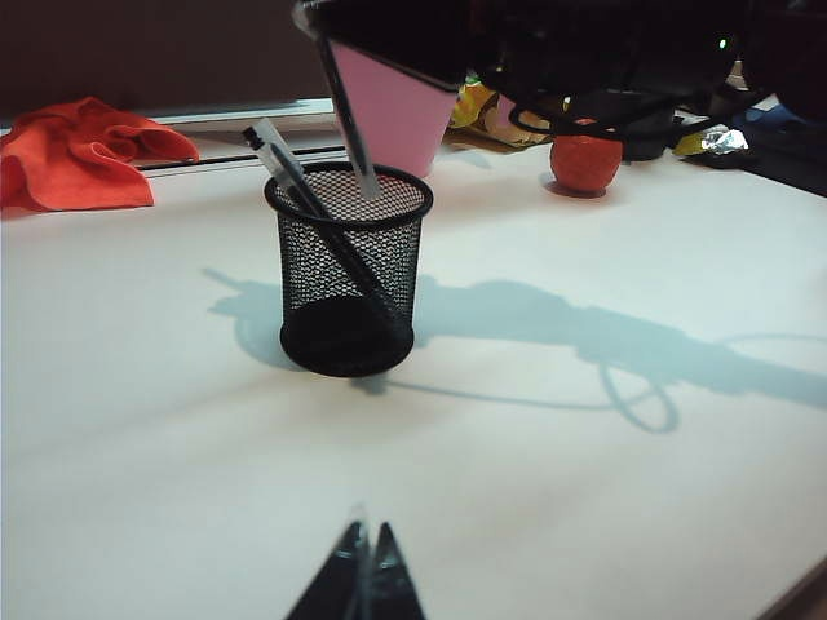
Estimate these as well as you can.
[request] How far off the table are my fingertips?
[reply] 136 millimetres
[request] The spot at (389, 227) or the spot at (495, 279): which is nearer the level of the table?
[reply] The spot at (495, 279)
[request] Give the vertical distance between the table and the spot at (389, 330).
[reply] 22 millimetres
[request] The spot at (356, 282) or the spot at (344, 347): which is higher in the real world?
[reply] The spot at (356, 282)
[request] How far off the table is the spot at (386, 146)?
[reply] 36 millimetres
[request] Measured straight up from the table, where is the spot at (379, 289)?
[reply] 53 millimetres
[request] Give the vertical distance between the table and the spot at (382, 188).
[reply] 88 millimetres
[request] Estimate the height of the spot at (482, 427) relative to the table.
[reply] 0 millimetres
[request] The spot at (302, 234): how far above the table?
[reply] 84 millimetres
